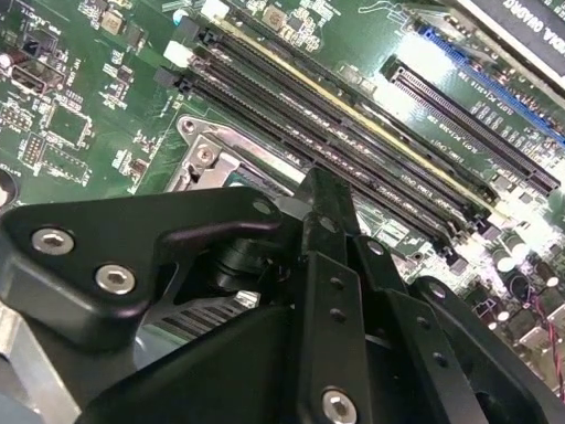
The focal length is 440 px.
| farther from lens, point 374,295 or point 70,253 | Point 374,295. |
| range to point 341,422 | 0.063 m. |
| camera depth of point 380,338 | 0.097 m. |
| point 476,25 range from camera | 0.106 m. |
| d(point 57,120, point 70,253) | 0.146 m. |
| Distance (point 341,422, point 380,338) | 0.036 m. |
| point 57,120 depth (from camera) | 0.196 m. |
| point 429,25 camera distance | 0.159 m. |
